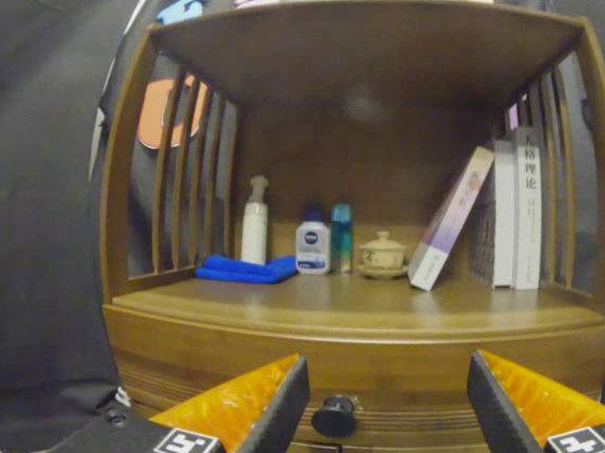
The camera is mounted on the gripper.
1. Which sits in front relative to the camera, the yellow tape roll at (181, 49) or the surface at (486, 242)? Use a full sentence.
I don't see any yellow tape roll in this image.
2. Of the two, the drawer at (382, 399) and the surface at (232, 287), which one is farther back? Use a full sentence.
Comparing the drawer at (382, 399) with the surface at (232, 287), the object at greater depth is the surface at (232, 287).
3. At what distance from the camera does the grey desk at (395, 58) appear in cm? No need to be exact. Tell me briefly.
I can't spot any grey desk.
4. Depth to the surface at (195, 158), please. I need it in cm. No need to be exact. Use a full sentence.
Seen from the camera, the surface at (195, 158) lies at a depth of 53 centimetres.
